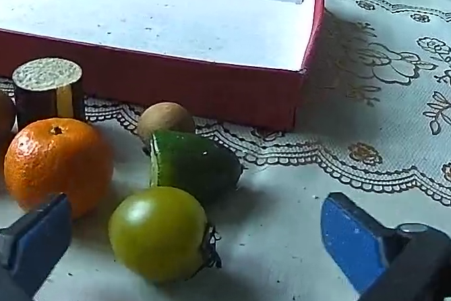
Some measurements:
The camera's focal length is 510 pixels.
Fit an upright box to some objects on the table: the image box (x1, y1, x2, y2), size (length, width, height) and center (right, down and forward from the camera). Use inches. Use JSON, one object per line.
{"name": "green tomato", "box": [109, 186, 219, 283], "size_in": [1.4, 0.8, 1.3], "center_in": [-0.8, 1.3, 6.7]}

